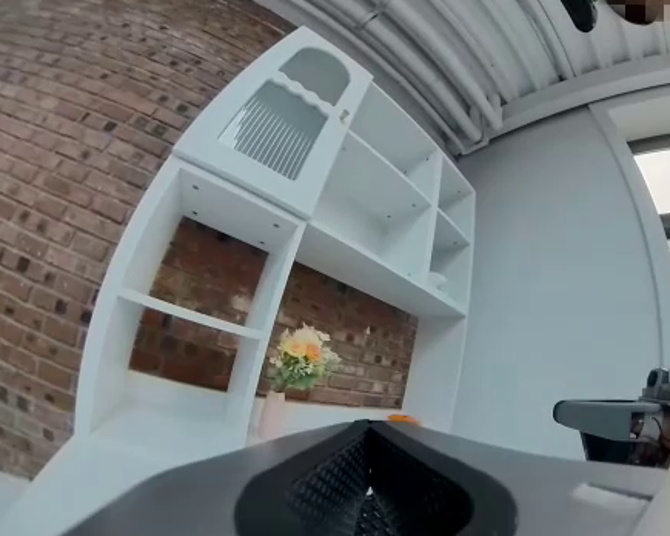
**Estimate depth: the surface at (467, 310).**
The camera is 80.8 cm from the surface at (467, 310).

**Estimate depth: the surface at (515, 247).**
The camera is 103.7 cm from the surface at (515, 247).

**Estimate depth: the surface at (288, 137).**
The camera is 51.3 cm from the surface at (288, 137).

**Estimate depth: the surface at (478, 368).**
The camera is 92.5 cm from the surface at (478, 368).

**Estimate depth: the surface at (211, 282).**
The camera is 66.9 cm from the surface at (211, 282).

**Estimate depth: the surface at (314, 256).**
The camera is 66.8 cm from the surface at (314, 256).

